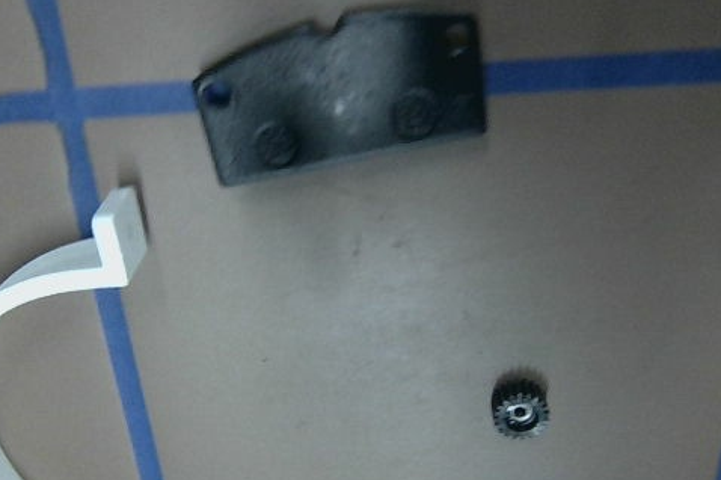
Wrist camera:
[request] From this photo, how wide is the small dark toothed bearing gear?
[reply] 0.8 inches.
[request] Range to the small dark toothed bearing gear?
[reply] 10.6 inches.
